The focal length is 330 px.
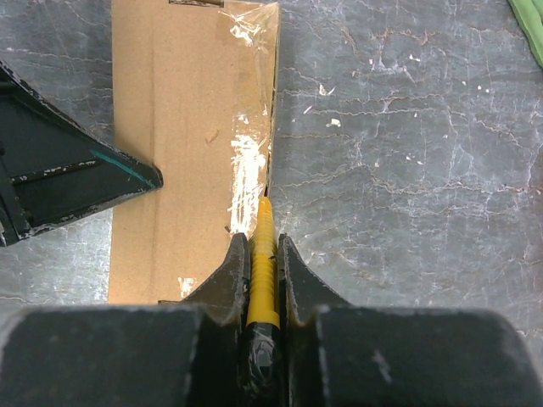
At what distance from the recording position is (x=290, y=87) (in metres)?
0.240

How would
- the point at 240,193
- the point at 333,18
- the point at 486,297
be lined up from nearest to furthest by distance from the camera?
1. the point at 240,193
2. the point at 333,18
3. the point at 486,297

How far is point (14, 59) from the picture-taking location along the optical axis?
220 mm

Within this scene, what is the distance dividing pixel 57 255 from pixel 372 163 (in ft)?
0.805

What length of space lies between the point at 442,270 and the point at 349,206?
99 millimetres

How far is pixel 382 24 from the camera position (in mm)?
240

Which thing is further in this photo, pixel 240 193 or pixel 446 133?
pixel 446 133

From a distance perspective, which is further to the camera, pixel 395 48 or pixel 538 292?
pixel 538 292

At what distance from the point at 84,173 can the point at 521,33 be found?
0.319 meters

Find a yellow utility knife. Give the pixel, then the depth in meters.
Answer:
(263,245), 0.130 meters

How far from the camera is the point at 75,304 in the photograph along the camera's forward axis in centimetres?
24.8

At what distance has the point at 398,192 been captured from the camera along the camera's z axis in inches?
10.24

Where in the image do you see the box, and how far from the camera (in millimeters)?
[178, 128], 191 millimeters

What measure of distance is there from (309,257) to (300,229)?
0.024 metres

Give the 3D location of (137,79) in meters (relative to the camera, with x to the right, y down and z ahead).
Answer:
(-0.074, -0.070, 0.186)

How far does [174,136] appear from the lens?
192 mm

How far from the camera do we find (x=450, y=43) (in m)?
0.247

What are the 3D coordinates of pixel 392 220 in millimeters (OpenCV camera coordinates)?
(97, 13, 263)

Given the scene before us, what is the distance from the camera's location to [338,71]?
24.2cm
